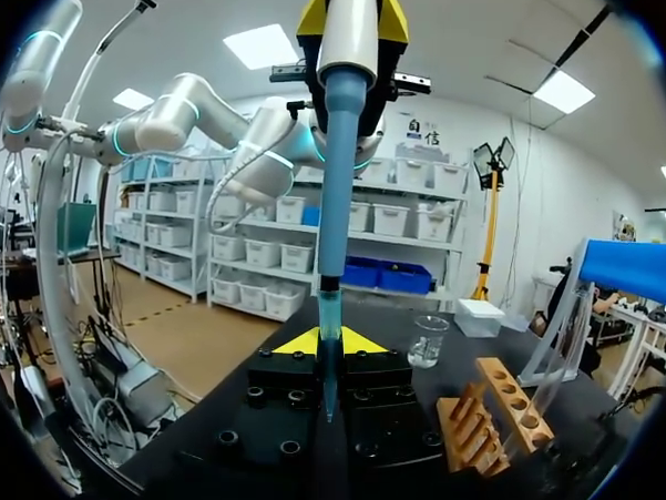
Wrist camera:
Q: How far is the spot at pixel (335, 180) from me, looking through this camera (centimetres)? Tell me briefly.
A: The camera is 8 cm from the spot at pixel (335, 180).
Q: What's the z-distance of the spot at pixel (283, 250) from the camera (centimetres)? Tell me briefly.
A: About 203 cm from the camera.
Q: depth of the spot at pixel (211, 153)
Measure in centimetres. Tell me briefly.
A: It's 213 cm away.
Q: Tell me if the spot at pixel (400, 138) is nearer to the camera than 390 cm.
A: yes
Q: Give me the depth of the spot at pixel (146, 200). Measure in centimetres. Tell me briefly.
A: The spot at pixel (146, 200) sits about 237 cm away.
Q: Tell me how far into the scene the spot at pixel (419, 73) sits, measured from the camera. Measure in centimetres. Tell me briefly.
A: It's about 176 cm away.
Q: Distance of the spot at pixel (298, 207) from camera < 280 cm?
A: yes
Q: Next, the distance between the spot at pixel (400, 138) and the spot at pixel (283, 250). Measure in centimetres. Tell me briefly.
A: approx 167 cm
